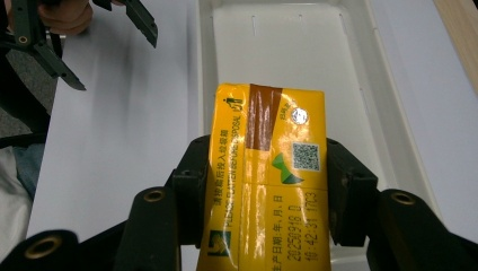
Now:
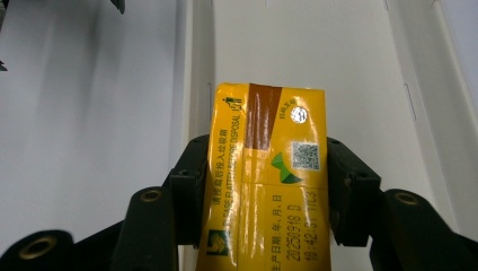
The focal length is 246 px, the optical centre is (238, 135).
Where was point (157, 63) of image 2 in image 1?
[175, 81]
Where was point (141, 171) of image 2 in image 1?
[168, 158]
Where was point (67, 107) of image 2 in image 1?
[112, 116]
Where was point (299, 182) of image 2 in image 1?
moved
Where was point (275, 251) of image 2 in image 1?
moved
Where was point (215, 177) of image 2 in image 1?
moved
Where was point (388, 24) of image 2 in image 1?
[347, 44]
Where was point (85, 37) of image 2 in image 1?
[121, 65]
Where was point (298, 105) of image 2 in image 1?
moved
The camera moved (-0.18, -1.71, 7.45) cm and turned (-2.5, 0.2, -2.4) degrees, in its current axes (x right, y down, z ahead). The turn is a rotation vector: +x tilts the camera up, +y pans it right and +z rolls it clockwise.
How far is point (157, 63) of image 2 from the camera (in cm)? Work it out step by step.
Match in image 1: (175, 81)
Lens distortion: small
Corrected for the turn = (175, 81) rotated by (2.5, -0.2, 2.4) degrees = (176, 67)
Shift in x = 176 - 157 = 19 px
Pixels from centre = 176 - 238 = -62 px
Depth = (focal length × move right - pixels from centre × move ahead) / shift = (246 × (-0.18) - (-62) × 7.45) / 19 = (-44.28 - (-461.9)) / 19 = 417.62 / 19 = 22.0 cm
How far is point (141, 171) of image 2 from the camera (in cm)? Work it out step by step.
Match in image 1: (168, 158)
Lens distortion: small
Corrected for the turn = (168, 158) rotated by (2.5, -0.2, 2.4) degrees = (167, 144)
Shift in y = 144 - 171 = -27 px
Pixels from centre = 144 - 135 = 9 px
Depth = (focal length × move down - pixels from centre × move ahead) / shift = (246 × (-1.71) - 9 × 7.45) / (-27) = (-420.66 - 67.05) / (-27) = -487.71 / (-27) = 18.1 cm
